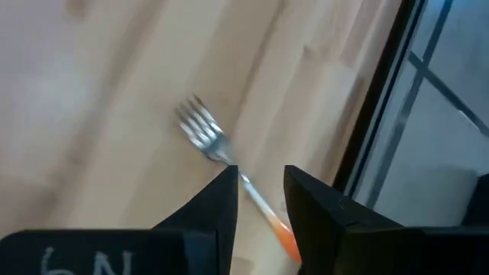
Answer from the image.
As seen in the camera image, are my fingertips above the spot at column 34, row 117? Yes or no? No.
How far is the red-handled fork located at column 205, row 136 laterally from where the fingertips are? To line the gripper up with the red-handled fork located at column 205, row 136, it needs to move 4.4cm left.
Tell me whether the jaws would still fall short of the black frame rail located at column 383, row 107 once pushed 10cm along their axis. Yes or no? Yes
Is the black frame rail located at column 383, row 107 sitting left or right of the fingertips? Aligning the TCP with the black frame rail located at column 383, row 107 requires a shift to the right.
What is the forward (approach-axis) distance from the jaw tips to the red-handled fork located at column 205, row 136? Moving straight along its axis, the tool tip reaches the level of the red-handled fork located at column 205, row 136 after 11.3cm.
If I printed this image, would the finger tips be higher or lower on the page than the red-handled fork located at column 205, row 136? In the image, the finger tips appear lower than the red-handled fork located at column 205, row 136.
